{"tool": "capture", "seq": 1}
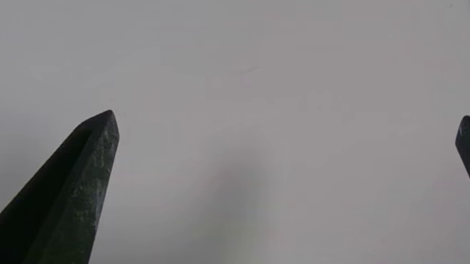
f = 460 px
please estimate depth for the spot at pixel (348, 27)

about 264 mm

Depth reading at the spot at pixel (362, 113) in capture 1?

about 245 mm

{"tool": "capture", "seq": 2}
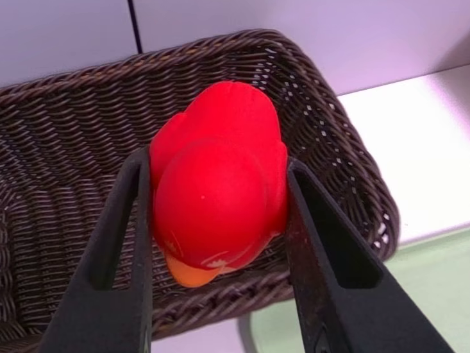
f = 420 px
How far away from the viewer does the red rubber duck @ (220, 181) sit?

about 93 mm

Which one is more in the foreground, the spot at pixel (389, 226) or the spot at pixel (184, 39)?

the spot at pixel (389, 226)

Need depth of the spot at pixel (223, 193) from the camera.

about 93 mm

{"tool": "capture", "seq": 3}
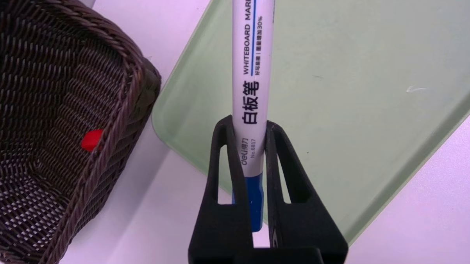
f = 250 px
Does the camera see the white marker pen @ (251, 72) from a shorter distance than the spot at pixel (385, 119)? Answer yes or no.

yes

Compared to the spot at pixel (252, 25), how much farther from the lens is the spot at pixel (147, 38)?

about 246 mm

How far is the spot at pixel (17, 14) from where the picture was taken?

about 270 mm

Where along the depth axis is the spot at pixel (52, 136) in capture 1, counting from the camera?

about 246 mm

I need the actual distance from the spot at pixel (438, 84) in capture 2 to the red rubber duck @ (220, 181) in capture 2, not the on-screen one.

about 427 mm

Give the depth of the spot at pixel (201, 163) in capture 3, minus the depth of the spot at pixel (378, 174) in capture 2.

43 mm

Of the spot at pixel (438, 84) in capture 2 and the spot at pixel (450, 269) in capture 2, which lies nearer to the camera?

the spot at pixel (450, 269) in capture 2

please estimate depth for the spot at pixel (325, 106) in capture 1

about 247 mm

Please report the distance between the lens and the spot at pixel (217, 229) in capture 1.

about 226 mm

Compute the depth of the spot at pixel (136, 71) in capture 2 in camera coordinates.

about 305 mm

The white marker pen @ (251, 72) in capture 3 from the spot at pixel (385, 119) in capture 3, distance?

about 210 mm

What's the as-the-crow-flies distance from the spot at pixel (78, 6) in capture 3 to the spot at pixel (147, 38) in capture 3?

about 110 mm

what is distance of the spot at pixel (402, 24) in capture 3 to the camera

about 236 mm

